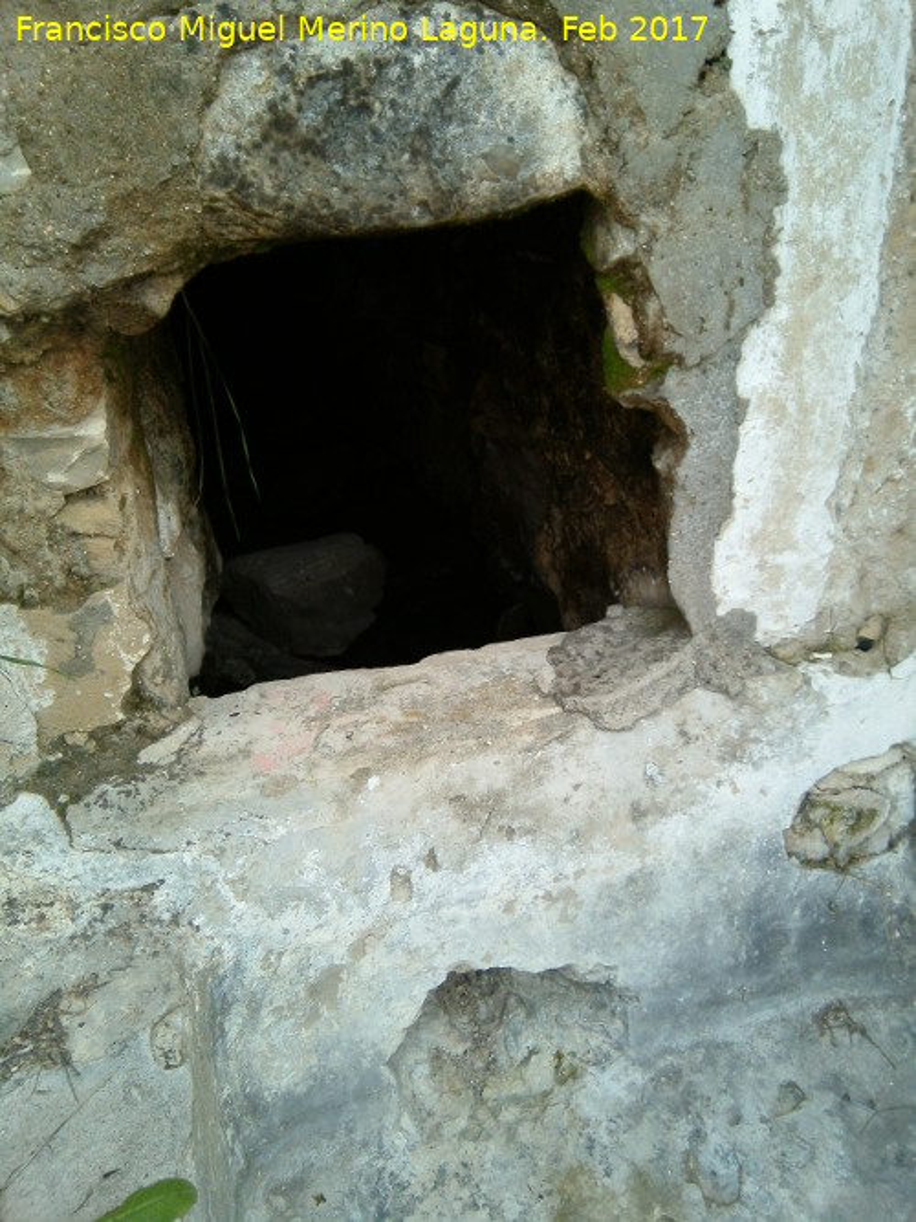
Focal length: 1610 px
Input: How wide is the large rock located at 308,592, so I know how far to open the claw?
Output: ~0.15 meters
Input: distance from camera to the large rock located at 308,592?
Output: ~1.54 meters
